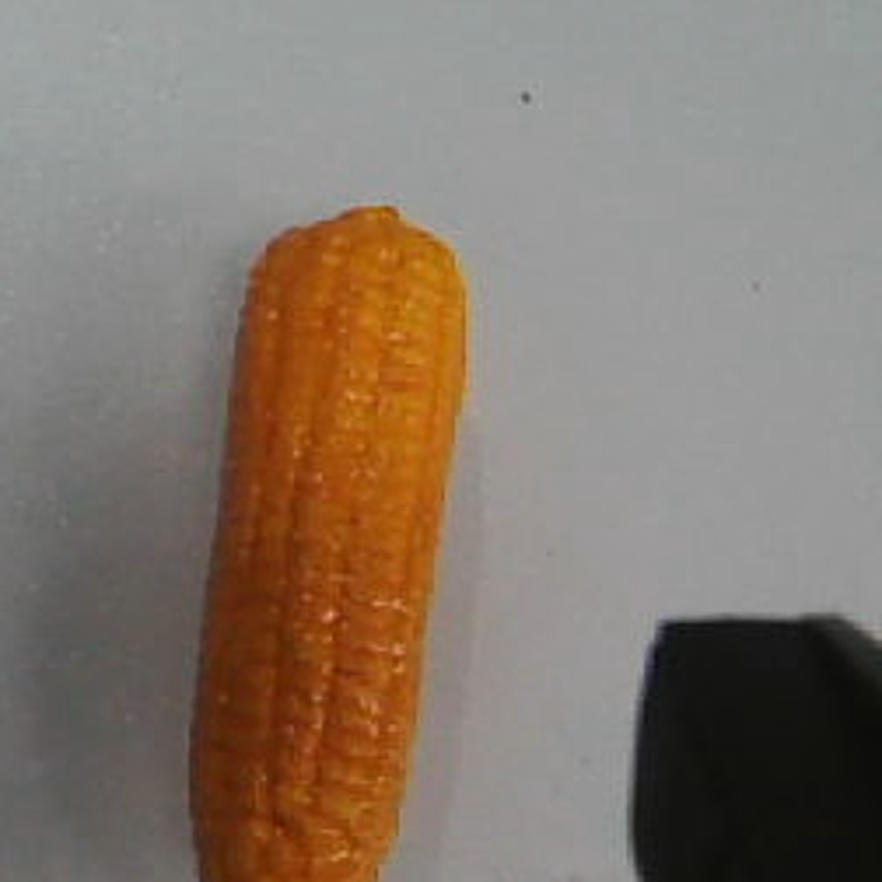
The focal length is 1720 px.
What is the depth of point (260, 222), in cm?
36.8
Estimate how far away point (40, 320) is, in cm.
35.6
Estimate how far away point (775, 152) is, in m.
0.384
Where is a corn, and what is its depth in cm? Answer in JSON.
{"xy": [341, 582], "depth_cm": 29.6}
